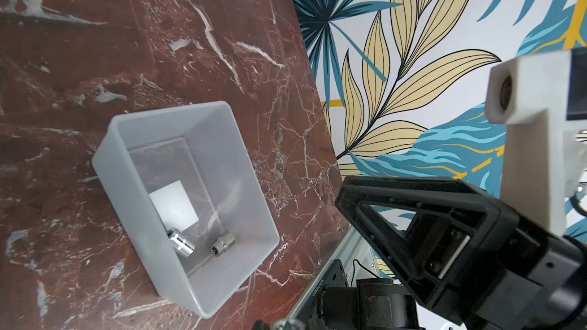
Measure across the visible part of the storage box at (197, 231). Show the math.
True size ≈ 14.6 cm
Opposite edges: (151, 111), (224, 302)
Apparent size = √((224 - 151)² + (302 - 111)²) = 204 px
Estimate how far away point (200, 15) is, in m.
0.320
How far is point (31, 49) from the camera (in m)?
0.179
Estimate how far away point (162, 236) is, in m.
0.163
